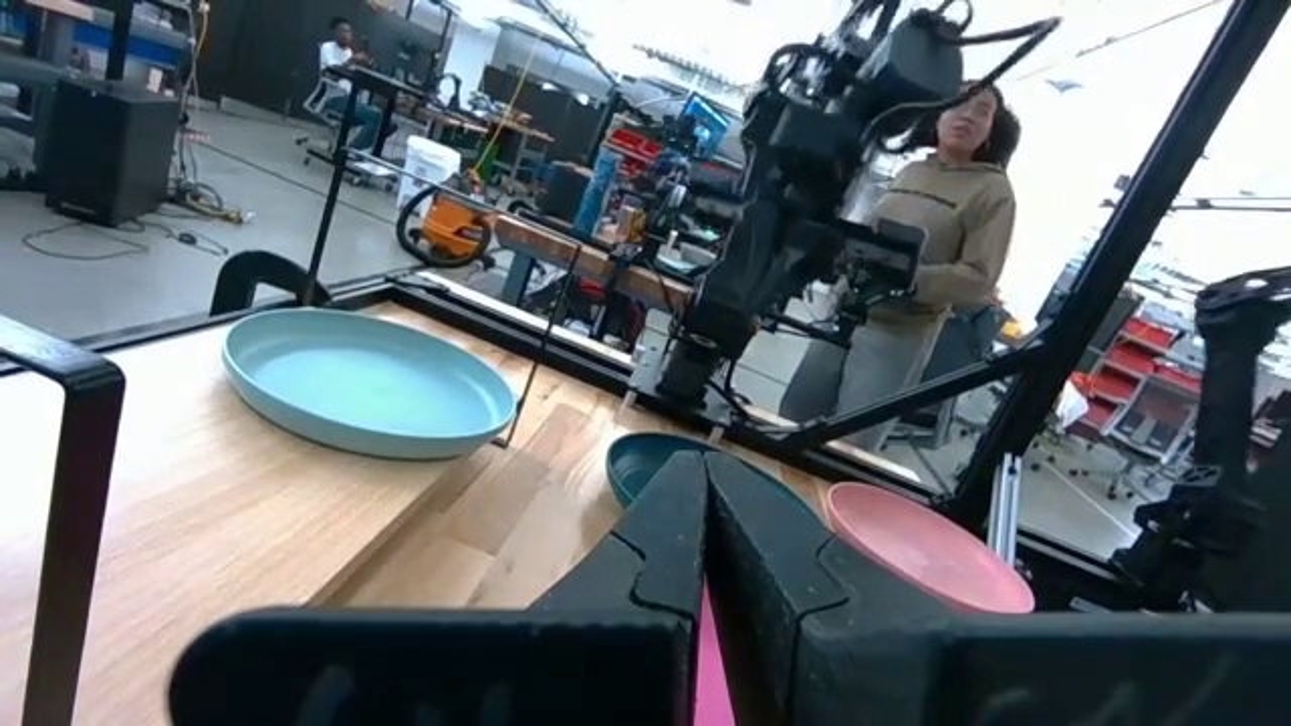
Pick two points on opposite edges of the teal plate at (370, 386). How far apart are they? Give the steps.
Actual size ~ 18.3 cm
Opposite edges: (225, 350), (509, 421)
Size in the image = sqrt((509 - 225)**2 + (421 - 350)**2) = 293 px
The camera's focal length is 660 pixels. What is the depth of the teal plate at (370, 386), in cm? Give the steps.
Distance = focal length * actual size / size in the image = 660 * 18.3 / 293 = 41.2 cm
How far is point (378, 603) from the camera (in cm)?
34.8
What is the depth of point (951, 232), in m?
1.756
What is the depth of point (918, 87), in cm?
43.4
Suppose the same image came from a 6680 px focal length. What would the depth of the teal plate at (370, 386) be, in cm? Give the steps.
Distance = focal length * actual size / size in the image = 6680 * 18.3 / 293 = 417.2 cm
